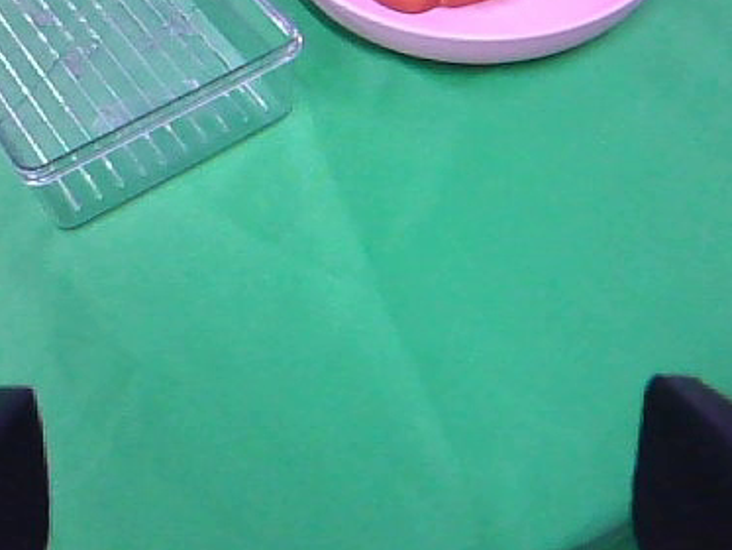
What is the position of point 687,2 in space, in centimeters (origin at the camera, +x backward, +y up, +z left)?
(-49.6, 14.0, -16.6)

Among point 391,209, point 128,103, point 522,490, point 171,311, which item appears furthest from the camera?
point 128,103

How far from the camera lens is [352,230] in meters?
0.421

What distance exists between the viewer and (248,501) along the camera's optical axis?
14.19 inches

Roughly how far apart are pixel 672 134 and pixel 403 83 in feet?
0.418

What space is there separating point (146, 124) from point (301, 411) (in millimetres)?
132

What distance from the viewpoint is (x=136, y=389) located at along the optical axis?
38.2 centimetres

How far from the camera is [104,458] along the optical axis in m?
0.368

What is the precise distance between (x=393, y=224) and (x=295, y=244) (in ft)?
0.144

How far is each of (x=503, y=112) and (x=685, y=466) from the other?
362 millimetres

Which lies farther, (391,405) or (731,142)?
(731,142)

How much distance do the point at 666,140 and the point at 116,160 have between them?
0.816ft

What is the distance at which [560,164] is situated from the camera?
0.441m

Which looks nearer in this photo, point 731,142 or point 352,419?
point 352,419

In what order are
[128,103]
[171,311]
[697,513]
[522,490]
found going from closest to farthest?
[697,513], [522,490], [171,311], [128,103]

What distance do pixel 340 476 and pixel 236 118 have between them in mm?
165

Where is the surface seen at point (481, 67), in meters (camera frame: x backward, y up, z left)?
(-0.471, 0.102, -0.057)

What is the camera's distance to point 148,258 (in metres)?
0.413

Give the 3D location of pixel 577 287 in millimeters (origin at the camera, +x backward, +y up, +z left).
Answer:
(-409, -5, -88)

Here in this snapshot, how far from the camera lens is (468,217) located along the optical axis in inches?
16.76

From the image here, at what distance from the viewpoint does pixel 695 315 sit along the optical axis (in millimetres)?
403

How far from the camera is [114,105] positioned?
0.457m

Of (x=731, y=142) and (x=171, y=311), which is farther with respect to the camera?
(x=731, y=142)
